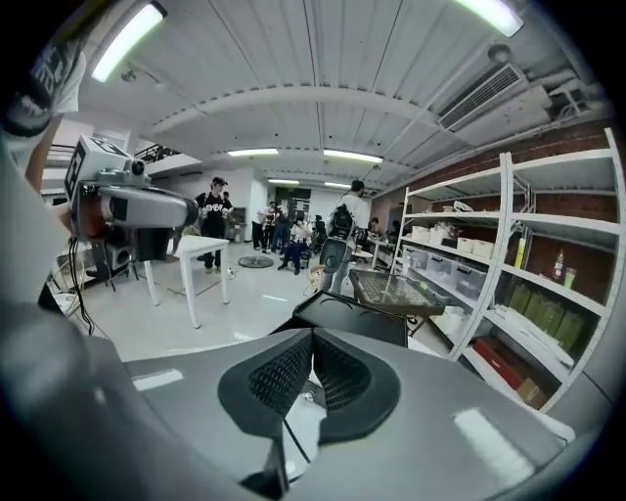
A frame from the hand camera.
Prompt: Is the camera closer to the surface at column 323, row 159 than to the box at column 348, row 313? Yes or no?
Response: no

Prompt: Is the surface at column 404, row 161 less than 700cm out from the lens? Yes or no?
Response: yes

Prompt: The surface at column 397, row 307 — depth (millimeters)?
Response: approximately 789mm

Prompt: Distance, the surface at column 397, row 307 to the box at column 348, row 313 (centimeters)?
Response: approximately 63.9cm

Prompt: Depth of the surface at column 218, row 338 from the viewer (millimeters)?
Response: approximately 1058mm

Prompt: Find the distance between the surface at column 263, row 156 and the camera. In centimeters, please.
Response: approximately 364.8cm

